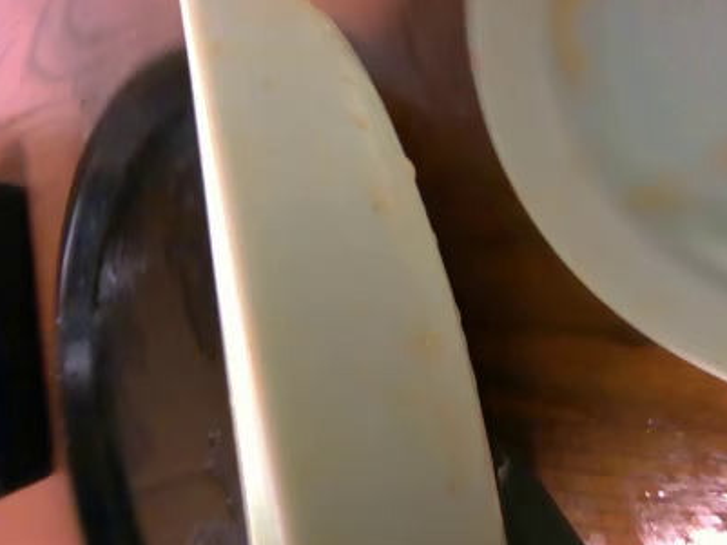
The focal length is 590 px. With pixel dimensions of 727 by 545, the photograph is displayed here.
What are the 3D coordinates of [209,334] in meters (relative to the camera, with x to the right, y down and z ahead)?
(-0.074, 0.030, 0.294)

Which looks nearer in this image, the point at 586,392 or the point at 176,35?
the point at 586,392

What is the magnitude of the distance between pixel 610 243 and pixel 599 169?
0.02 m

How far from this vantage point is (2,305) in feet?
1.63

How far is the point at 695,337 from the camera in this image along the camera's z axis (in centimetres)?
11.1

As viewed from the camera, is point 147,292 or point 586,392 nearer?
point 586,392

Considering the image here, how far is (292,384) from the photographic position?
2.42 inches

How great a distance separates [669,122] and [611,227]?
0.03 metres

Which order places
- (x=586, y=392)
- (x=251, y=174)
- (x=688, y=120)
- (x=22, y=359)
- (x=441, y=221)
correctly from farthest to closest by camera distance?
(x=22, y=359)
(x=441, y=221)
(x=586, y=392)
(x=688, y=120)
(x=251, y=174)

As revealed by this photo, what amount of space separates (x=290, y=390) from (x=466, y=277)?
0.420 feet

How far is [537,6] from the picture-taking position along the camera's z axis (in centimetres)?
14.6

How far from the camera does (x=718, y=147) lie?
0.396ft

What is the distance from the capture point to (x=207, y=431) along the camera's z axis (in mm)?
302

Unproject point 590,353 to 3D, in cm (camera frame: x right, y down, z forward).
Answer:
(6.1, 2.2, 15.2)

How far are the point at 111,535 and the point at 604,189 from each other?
14.97 inches

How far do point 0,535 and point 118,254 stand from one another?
1.544ft

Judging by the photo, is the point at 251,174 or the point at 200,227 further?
the point at 200,227

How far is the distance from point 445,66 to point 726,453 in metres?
0.13

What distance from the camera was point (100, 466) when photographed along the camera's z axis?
0.40m

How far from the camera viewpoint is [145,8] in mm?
335

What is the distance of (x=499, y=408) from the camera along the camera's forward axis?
0.17 metres

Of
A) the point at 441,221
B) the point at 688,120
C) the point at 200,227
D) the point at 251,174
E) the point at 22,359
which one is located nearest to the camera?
the point at 251,174

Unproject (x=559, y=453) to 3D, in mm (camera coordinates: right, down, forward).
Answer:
(56, 51, 161)
